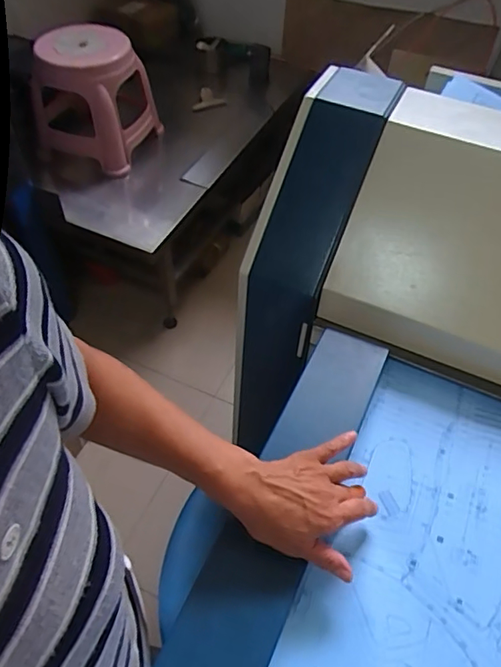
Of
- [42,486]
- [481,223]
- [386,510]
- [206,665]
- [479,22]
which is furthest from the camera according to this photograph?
[479,22]

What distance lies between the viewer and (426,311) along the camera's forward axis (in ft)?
2.279

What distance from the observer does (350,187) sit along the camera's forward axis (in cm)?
74.6

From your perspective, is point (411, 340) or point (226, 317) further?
point (226, 317)

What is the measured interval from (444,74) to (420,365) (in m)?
0.622

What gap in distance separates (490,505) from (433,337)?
224 mm

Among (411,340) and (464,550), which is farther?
(411,340)

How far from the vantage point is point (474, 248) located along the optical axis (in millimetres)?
689

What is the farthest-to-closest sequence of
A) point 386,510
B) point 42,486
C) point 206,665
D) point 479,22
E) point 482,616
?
point 479,22, point 386,510, point 482,616, point 206,665, point 42,486

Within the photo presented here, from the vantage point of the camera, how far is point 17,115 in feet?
6.044

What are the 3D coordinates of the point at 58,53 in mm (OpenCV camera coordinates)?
(-589, -858, 1580)

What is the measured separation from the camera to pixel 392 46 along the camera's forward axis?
2.073 meters

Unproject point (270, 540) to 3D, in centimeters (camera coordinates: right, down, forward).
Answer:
(1.9, 20.4, 50.7)

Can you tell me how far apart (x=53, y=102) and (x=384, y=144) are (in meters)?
1.332

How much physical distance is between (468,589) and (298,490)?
21.5 centimetres

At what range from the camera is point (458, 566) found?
557 millimetres

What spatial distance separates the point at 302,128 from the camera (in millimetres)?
755

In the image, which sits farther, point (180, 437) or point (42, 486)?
point (180, 437)

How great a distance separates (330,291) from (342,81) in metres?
0.320

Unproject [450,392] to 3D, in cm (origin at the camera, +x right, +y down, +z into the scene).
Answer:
(27.2, 8.0, 70.4)

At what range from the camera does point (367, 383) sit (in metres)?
0.675

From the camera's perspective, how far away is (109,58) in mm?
1618

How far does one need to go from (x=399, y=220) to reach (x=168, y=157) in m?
1.369
